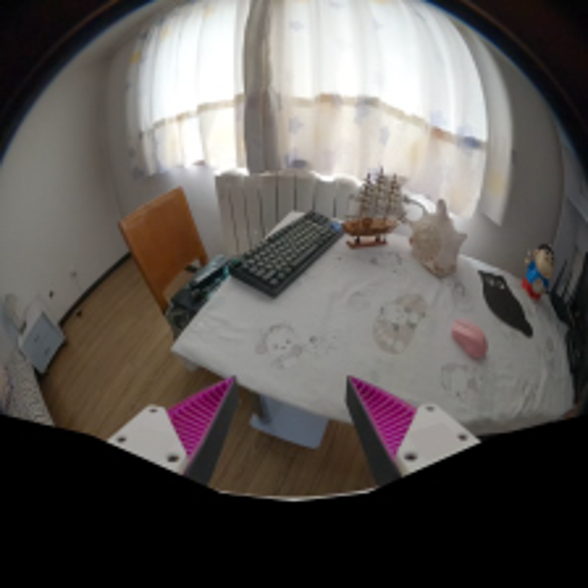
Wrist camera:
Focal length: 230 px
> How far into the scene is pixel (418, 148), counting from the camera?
648mm.
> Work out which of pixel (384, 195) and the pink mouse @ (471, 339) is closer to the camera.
The pink mouse @ (471, 339).
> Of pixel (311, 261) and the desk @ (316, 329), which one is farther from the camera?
Pixel (311, 261).
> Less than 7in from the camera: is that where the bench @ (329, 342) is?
No.
